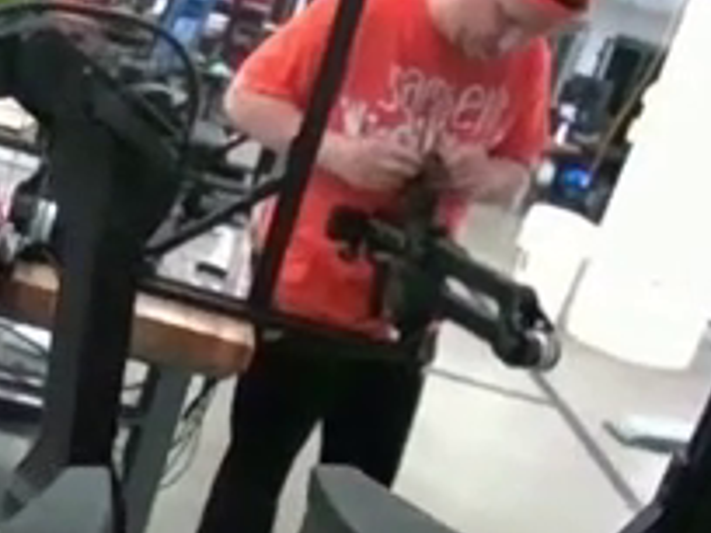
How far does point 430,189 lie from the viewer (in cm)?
191.8

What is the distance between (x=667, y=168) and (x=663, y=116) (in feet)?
0.735

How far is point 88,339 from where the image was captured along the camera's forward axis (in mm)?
655

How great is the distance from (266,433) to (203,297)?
0.977 ft

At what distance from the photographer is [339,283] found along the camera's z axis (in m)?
1.951

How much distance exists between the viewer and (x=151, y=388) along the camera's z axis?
6.157ft

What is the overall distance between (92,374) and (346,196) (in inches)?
50.25

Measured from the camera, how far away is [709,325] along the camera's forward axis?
214.52 inches

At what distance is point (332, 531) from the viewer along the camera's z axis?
9.6 centimetres

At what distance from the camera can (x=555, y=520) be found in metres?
3.980

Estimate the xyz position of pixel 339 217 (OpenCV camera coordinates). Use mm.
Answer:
(-35, -80, 1919)

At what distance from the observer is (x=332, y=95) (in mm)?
1711

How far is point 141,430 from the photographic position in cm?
188.5

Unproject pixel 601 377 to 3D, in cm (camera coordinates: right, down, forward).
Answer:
(108.1, 51.8, 546.8)

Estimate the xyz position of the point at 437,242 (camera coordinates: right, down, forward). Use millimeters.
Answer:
(122, -38, 1915)
